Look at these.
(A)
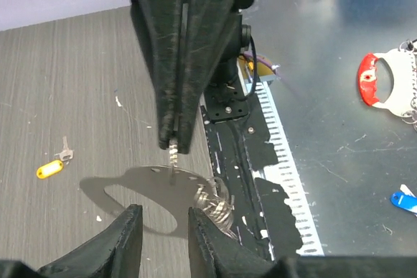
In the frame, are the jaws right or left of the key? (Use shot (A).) Right.
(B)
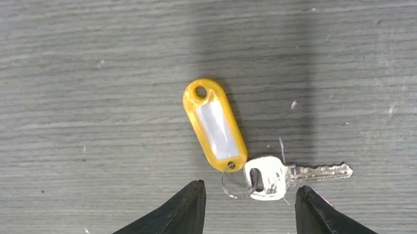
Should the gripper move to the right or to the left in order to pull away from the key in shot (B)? Left.
